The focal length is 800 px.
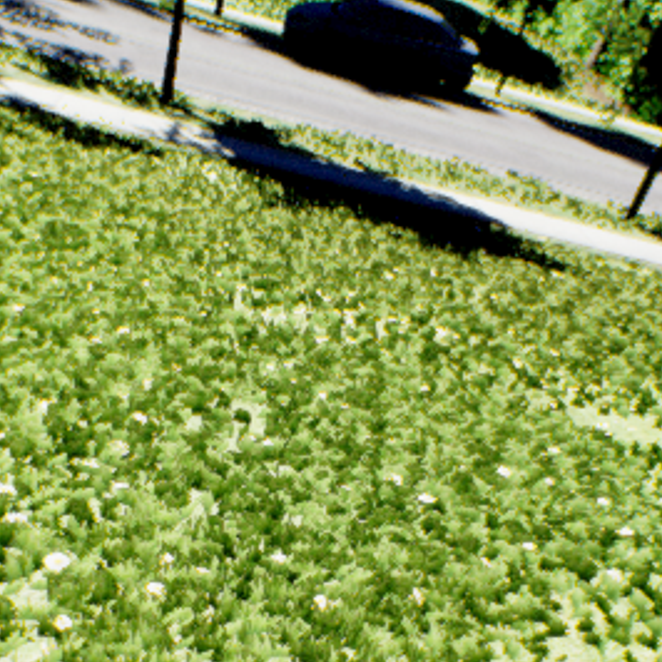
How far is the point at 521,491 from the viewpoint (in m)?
3.90

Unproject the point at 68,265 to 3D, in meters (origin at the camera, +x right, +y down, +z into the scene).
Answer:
(-1.78, -0.40, 5.47)

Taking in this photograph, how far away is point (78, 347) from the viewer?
13.9 feet

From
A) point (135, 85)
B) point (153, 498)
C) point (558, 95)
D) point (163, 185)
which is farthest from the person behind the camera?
point (558, 95)

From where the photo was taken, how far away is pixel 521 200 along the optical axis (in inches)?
552

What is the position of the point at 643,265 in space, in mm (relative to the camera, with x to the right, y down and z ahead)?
(4465, -798, 12346)

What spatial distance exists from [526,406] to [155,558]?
327 centimetres

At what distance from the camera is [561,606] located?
3.10 metres

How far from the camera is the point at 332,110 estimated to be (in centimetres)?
1700

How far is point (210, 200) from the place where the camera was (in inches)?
356

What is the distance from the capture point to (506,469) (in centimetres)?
413

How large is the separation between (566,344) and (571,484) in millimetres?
2991

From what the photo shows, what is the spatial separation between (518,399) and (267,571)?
2883 mm

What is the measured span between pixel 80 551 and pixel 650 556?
8.45ft

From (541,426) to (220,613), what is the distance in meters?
3.01

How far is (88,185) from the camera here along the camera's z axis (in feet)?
26.6

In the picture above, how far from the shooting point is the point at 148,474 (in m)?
3.18

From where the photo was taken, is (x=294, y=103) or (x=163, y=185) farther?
(x=294, y=103)

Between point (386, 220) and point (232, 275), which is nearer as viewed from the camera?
point (232, 275)

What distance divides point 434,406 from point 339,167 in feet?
27.8

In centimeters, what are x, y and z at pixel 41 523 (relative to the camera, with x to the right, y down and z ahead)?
(-106, 71, 277)

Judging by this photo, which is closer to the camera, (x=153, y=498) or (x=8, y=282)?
(x=153, y=498)

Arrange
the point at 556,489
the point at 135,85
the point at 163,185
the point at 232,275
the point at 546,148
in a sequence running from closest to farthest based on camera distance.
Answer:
1. the point at 556,489
2. the point at 232,275
3. the point at 163,185
4. the point at 135,85
5. the point at 546,148
